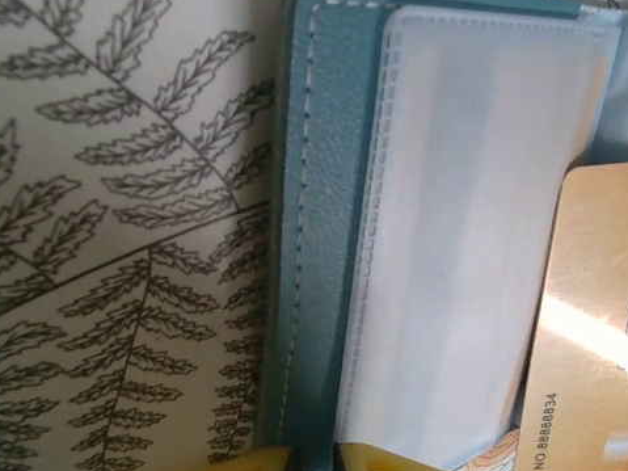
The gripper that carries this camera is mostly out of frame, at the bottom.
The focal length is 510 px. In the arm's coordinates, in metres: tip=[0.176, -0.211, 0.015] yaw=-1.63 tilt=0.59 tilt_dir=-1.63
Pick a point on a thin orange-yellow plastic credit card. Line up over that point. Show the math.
Thin orange-yellow plastic credit card: at (615, 303)
Spot straight below the gripper: (314, 464)
Gap right in the image ~ 0.071 m
Gap up in the image ~ 0.017 m
Image right, in the arm's axes = (cos(yaw), sin(yaw)) = (cos(-1.63), sin(-1.63)) = (-0.059, -0.998)
Image up, in the arm's axes = (-sin(yaw), cos(yaw)) = (0.998, -0.059)
Move = gap right * image right + gap up * image up = 0.071 * (-0.059, -0.998) + 0.017 * (0.998, -0.059) = (0.013, -0.072) m
New position = tip + move = (0.176, -0.211) + (0.013, -0.072) = (0.189, -0.283) m
Length of the move = sqrt(0.013**2 + (-0.072)**2) = 0.073 m
Lined up before moving (within 0.02 m)? 0.073 >= 0.02, so no
